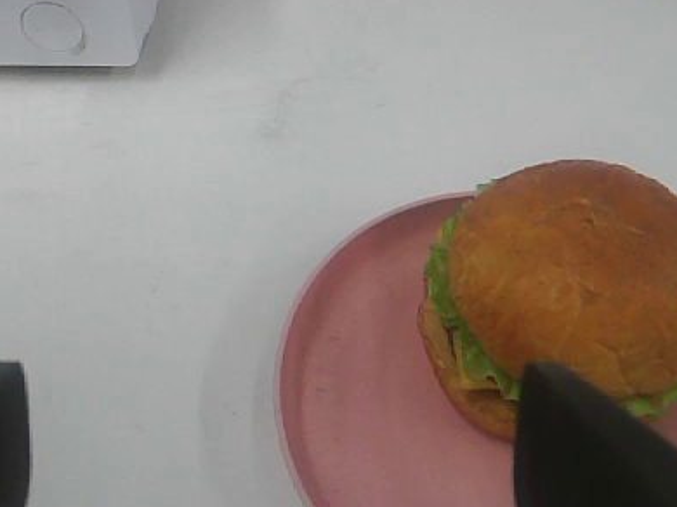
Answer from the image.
From the fingertips, how far forward (along the gripper axis) is the pink plate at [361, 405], in millimetres? Return JSON.
Answer: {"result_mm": 217}
What's the fingertip-to-target distance if the target is the burger, in millimetres? Return JSON.
Answer: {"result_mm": 213}
I need to center on the pink plate. Shift left or right? Return JSON.
Answer: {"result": "right"}
